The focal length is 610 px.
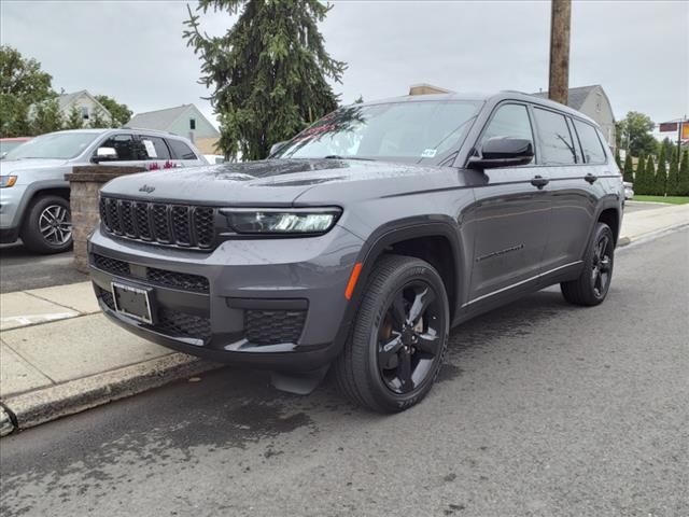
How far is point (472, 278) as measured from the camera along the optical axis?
3625 mm

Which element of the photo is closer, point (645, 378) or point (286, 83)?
point (645, 378)

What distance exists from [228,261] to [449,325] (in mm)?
1456

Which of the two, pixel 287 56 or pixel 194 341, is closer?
pixel 194 341

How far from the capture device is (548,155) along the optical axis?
463cm

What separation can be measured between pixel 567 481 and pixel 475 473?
38 centimetres

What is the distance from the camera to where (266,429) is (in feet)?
10.2

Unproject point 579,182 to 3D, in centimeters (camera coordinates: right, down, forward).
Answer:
(191, -62, 493)

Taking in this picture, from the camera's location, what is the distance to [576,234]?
496cm

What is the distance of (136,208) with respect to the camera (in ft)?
10.1

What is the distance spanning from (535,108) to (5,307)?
185 inches

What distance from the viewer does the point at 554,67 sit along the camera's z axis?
33.3ft

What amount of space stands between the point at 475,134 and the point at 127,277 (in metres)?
2.19

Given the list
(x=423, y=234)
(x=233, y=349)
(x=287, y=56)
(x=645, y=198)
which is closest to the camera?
(x=233, y=349)

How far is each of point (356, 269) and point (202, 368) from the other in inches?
66.6

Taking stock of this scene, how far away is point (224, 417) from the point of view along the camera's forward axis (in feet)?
10.7

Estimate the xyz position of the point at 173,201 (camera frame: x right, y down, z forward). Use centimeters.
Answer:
(-80, -27, 285)

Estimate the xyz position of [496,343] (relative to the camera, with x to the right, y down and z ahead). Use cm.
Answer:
(115, 64, 458)

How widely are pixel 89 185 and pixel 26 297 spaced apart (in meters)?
1.36

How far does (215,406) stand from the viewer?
3422 mm

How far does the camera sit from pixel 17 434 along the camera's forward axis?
10.4ft

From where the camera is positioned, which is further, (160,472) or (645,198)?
(645,198)

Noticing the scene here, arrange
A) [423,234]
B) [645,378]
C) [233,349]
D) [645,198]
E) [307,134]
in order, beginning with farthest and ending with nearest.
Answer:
[645,198], [307,134], [645,378], [423,234], [233,349]
